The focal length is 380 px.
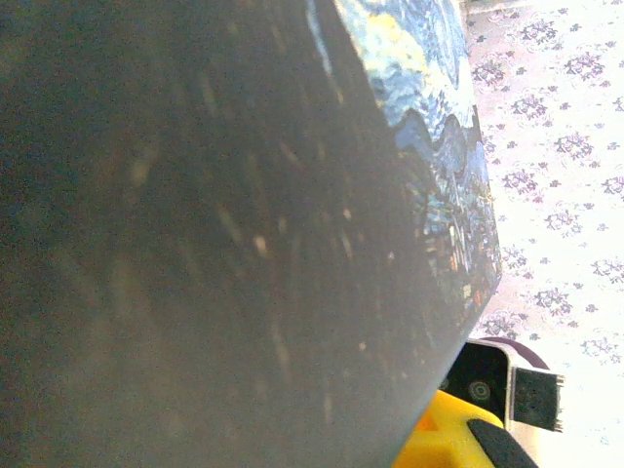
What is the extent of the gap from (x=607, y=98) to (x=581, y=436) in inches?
19.05

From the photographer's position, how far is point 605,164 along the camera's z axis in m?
0.54

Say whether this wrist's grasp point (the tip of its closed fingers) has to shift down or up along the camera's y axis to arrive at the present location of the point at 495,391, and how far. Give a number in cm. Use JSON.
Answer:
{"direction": "down", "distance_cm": 3.4}

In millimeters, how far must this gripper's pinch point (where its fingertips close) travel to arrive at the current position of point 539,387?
123

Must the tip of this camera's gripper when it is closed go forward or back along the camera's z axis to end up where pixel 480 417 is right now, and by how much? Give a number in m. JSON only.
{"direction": "back", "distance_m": 0.030}

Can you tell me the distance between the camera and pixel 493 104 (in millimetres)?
615

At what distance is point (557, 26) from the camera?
0.58 metres

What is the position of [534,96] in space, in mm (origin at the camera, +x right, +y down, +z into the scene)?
(338, -215, 588)

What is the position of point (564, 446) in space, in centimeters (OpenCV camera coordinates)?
(35.8, 30.6, 54.8)

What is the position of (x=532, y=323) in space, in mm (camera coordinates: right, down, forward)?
(327, 134, 574)

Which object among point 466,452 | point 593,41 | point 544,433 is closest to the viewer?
point 466,452

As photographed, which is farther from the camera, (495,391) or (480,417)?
(495,391)

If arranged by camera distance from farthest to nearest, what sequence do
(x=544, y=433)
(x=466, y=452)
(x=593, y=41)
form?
(x=593, y=41) → (x=544, y=433) → (x=466, y=452)

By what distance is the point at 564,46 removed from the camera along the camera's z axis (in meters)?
0.57

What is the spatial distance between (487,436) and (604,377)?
62.8cm

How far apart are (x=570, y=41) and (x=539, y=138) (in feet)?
0.49

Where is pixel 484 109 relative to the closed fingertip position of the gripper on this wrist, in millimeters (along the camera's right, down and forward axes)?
(272, -239, 529)

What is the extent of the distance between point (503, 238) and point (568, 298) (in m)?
0.12

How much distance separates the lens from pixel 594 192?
1.791 feet

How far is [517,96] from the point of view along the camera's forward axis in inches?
23.60

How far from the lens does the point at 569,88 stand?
0.57m

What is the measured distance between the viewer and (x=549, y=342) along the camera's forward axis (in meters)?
0.56

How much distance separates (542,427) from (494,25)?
654 millimetres

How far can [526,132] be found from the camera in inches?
23.28

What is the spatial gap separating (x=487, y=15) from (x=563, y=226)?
0.37 metres

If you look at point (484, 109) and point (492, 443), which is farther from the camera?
point (484, 109)
